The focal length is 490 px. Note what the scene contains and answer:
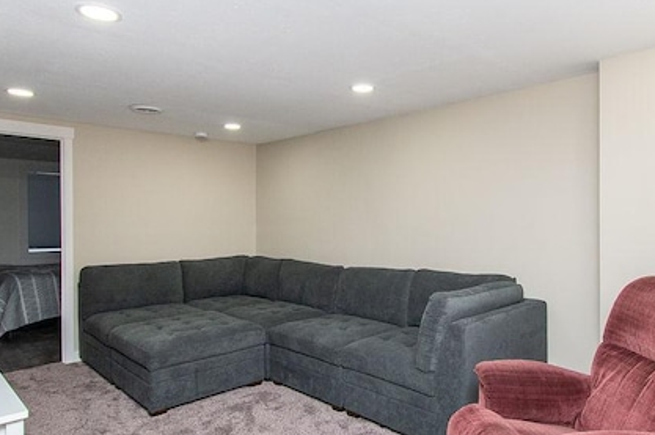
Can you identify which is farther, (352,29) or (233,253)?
(233,253)

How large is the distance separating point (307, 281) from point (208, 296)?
1157 millimetres

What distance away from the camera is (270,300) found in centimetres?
499

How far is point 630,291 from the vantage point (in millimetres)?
2048

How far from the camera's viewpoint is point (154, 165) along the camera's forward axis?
5.26m

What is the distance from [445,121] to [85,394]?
11.0 feet

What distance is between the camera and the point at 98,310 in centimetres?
452

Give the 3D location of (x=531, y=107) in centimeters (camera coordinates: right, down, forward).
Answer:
(139, -75, 314)

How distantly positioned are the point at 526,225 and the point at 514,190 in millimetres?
259

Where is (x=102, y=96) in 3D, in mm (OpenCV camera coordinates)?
(-1580, -869, 3762)

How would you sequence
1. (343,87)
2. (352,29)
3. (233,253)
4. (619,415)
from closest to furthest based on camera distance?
(619,415) < (352,29) < (343,87) < (233,253)

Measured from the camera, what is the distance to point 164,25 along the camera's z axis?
237cm

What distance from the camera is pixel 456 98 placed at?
352 centimetres

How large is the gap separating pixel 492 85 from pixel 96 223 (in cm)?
379

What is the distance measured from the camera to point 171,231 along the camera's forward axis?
5.39 meters

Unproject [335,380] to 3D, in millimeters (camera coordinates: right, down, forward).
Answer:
(67, 1087, 3259)

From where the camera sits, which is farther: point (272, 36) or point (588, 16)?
point (272, 36)

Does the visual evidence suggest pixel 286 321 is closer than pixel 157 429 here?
No

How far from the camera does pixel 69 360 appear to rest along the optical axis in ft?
15.3

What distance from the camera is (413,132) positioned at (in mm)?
4050

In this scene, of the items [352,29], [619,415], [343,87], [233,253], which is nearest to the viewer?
[619,415]

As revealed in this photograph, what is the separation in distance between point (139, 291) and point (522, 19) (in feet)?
13.1

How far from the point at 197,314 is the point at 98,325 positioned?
2.44 feet
